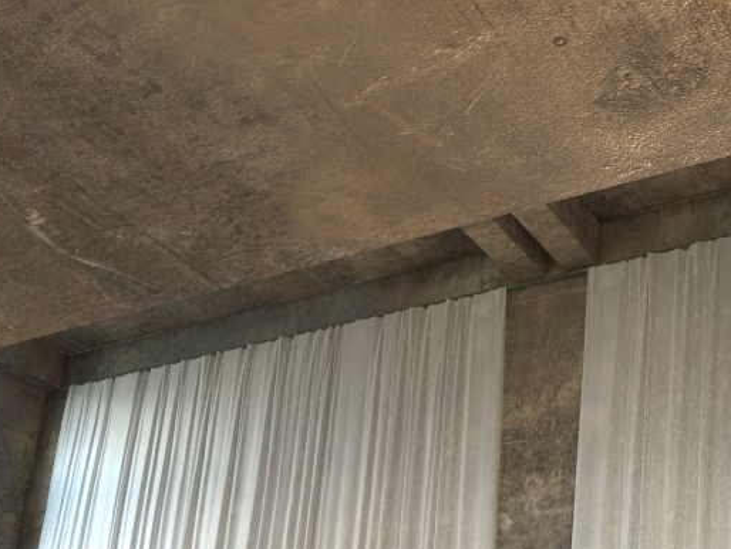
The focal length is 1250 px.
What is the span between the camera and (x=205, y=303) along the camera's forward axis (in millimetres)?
18105

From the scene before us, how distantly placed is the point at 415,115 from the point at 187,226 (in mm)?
1303

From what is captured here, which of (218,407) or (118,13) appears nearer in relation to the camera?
(118,13)

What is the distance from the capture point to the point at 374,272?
55.1 feet

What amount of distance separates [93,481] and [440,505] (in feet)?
20.3

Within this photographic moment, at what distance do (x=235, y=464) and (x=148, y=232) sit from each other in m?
11.5

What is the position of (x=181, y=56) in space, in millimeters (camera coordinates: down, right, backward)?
(-718, -618, -4515)

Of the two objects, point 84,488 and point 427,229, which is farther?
point 84,488

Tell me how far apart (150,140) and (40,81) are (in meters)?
0.44

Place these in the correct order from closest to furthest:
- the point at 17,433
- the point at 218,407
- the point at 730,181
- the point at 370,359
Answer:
the point at 730,181
the point at 370,359
the point at 218,407
the point at 17,433

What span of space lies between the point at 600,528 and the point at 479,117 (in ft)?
30.3

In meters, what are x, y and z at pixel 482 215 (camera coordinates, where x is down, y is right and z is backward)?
(-0.23, 0.47, -5.13)

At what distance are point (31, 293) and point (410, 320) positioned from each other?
1005cm

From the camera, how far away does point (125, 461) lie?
1787 centimetres

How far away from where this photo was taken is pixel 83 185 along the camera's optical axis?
5.29 meters

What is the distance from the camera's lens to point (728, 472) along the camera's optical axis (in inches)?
492

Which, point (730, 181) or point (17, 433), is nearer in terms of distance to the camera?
point (730, 181)

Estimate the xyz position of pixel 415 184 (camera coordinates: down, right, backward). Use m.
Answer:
(-0.34, 0.20, -5.00)

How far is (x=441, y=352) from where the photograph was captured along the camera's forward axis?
1548 cm

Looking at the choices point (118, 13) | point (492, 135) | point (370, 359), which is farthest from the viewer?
point (370, 359)

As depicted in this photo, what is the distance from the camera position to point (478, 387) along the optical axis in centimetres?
1487

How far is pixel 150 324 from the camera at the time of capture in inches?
744

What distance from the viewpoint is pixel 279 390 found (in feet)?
55.0
